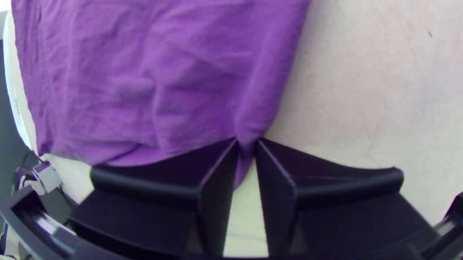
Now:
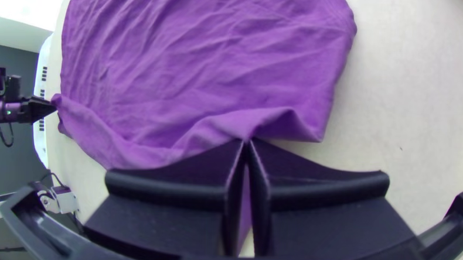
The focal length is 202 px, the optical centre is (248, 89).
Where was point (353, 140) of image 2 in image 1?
[359, 13]
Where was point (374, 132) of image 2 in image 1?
[390, 3]
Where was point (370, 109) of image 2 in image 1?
out of view
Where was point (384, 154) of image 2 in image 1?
[408, 41]
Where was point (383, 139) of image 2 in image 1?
[404, 16]
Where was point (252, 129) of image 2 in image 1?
moved
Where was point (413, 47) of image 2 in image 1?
out of view
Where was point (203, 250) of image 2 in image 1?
on the gripper
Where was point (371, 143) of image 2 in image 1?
[388, 20]
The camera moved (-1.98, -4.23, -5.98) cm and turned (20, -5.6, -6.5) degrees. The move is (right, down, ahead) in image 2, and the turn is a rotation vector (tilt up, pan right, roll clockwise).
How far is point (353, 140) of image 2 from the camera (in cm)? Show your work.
Same point in image 1: (359, 13)
Lens distortion: too large to triangulate
Estimated depth ≈ 14.2 cm
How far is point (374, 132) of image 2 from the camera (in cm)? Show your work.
Same point in image 1: (390, 3)
Lens distortion: too large to triangulate
Estimated depth ≈ 13.6 cm
